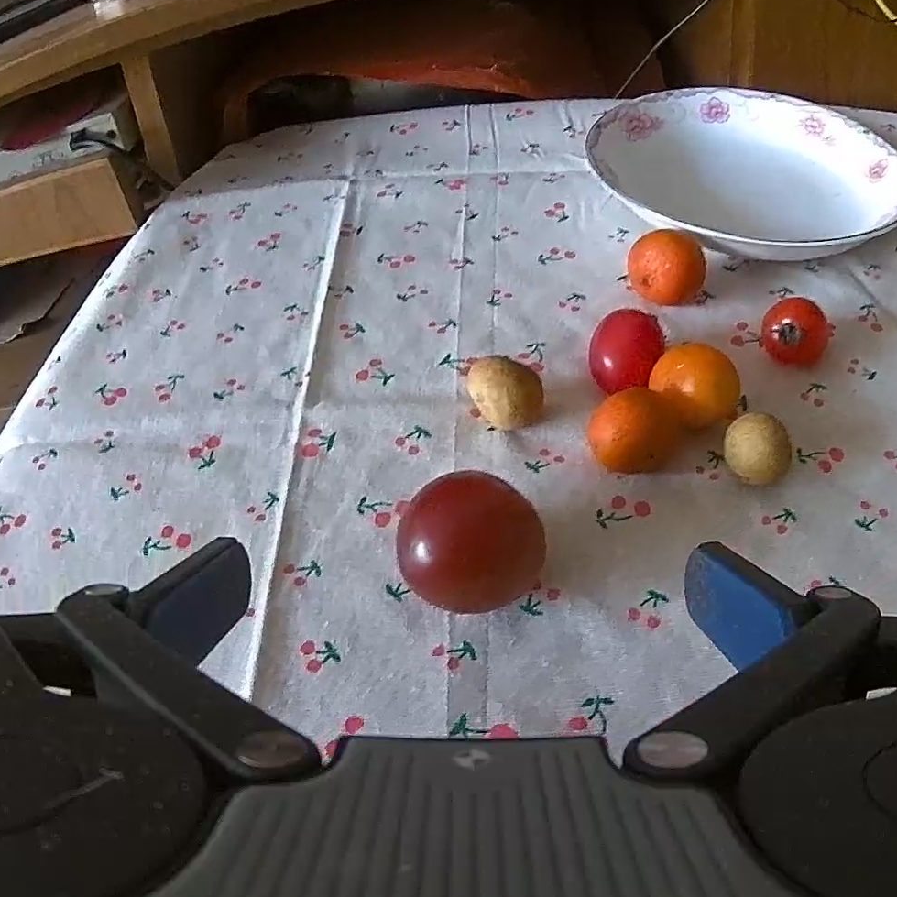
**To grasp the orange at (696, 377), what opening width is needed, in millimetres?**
~34 millimetres

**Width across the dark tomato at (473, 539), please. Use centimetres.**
~4.2 centimetres

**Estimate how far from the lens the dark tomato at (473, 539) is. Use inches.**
~7.0 inches

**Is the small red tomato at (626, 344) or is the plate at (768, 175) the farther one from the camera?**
the plate

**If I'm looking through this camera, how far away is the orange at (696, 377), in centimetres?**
~22.8 centimetres

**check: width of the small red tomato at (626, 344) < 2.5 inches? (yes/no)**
yes

